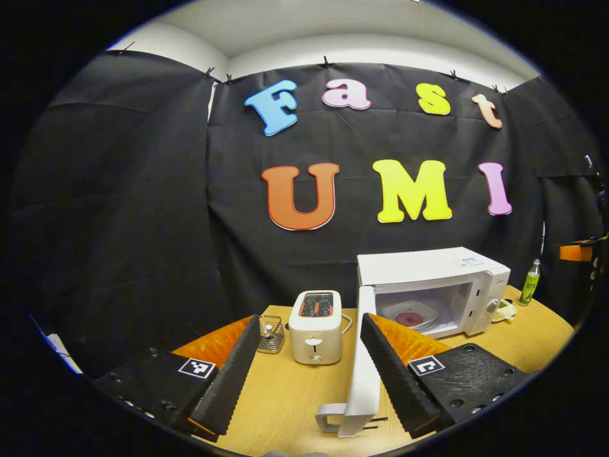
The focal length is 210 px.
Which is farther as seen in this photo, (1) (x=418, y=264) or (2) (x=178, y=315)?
(2) (x=178, y=315)

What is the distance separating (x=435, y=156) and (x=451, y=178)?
130 mm

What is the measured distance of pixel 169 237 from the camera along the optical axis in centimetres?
65.6

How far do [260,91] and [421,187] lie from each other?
36.05 inches

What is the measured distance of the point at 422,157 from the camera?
71.4 centimetres

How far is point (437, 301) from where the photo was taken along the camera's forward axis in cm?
52.0

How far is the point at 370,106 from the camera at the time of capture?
28.62 inches

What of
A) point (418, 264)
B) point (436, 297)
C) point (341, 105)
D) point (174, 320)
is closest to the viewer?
point (418, 264)

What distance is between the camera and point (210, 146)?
2.652 feet

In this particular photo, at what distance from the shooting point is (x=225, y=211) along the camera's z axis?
0.81m

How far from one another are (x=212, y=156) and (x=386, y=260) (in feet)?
2.81

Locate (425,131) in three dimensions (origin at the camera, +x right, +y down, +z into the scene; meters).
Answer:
(0.539, -0.503, 0.698)

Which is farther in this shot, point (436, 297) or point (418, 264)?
point (436, 297)

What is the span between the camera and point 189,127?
69.9 centimetres

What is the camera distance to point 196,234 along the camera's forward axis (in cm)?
75.4

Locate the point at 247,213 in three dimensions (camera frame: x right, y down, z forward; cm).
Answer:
(-23.6, -7.0, 80.6)

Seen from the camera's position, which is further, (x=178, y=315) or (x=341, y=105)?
(x=341, y=105)

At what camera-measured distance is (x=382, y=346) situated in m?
0.09

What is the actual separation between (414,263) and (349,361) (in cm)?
33.9

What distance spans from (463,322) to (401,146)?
778mm

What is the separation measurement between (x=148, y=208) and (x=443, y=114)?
1359mm

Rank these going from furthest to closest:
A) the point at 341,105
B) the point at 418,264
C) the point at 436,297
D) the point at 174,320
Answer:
the point at 341,105 > the point at 174,320 > the point at 436,297 > the point at 418,264

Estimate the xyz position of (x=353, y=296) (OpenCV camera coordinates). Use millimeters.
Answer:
(200, 318, 771)
